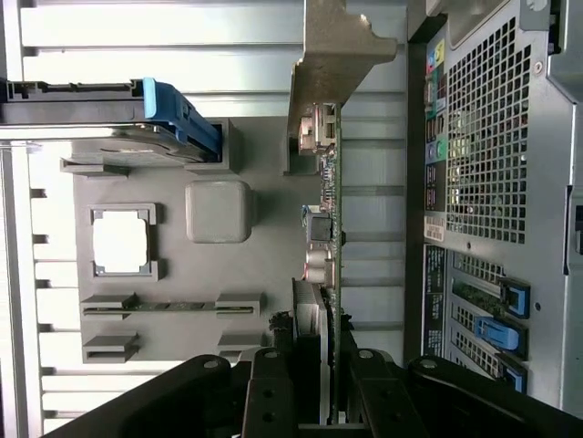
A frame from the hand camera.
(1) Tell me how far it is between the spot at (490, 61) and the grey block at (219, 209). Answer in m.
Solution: 0.169
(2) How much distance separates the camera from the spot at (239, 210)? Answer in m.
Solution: 0.164
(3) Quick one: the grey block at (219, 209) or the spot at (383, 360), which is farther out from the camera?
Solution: grey block at (219, 209)
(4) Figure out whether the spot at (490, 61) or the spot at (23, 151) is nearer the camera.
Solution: spot at (490, 61)
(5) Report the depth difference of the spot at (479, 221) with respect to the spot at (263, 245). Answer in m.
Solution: -0.098
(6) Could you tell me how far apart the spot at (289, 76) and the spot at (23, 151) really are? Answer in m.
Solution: 0.240
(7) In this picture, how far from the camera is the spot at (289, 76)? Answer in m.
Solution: 0.302
